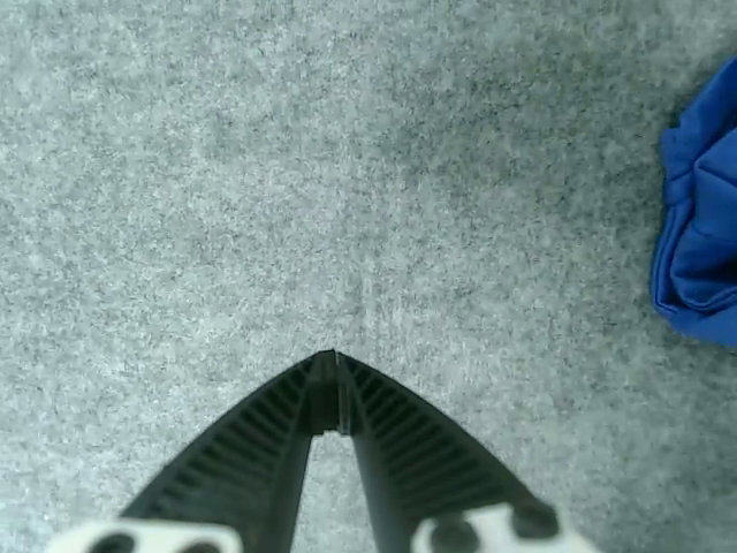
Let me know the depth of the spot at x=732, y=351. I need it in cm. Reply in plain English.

The depth is 21.0 cm.

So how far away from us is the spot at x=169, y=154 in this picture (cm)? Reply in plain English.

The spot at x=169, y=154 sits about 20.8 cm away.

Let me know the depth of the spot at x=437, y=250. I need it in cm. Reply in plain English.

The spot at x=437, y=250 sits about 20.9 cm away.

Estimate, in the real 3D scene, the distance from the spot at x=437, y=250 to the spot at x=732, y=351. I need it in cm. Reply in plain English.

That's roughly 12.6 cm.

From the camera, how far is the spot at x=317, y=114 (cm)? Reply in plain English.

The spot at x=317, y=114 sits about 20.1 cm away.

